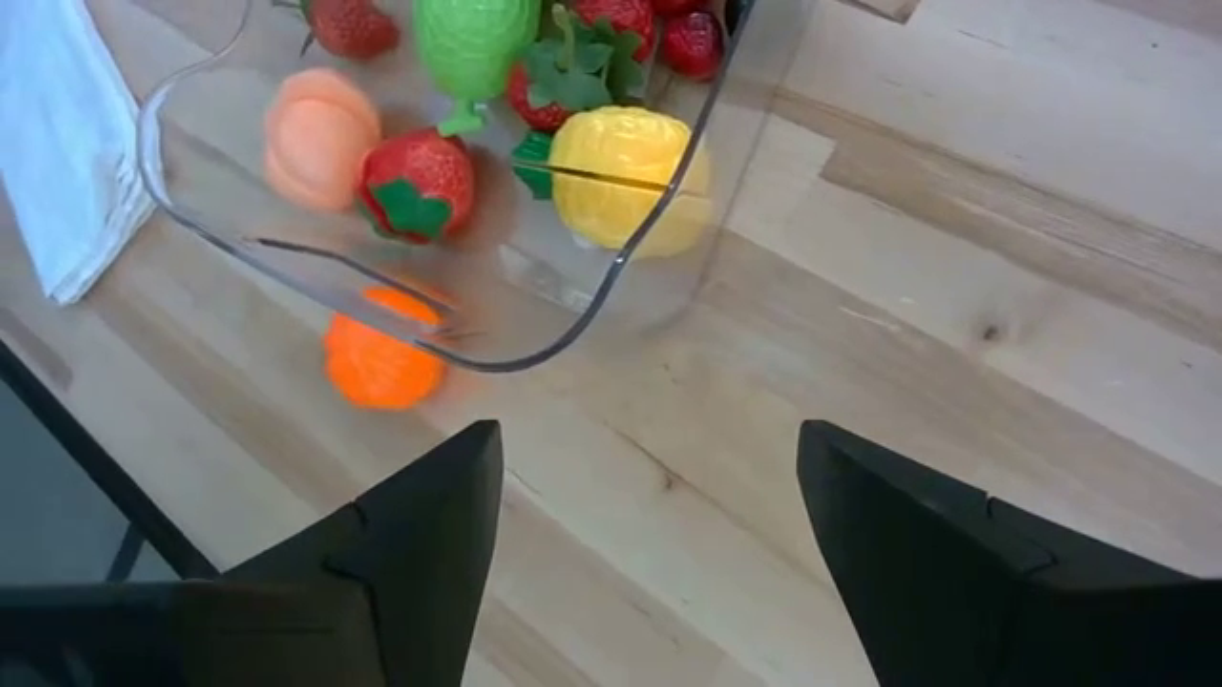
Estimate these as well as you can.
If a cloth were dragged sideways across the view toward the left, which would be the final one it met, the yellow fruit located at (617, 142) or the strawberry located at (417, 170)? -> the strawberry
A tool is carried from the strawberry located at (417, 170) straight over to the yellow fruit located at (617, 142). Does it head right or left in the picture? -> right
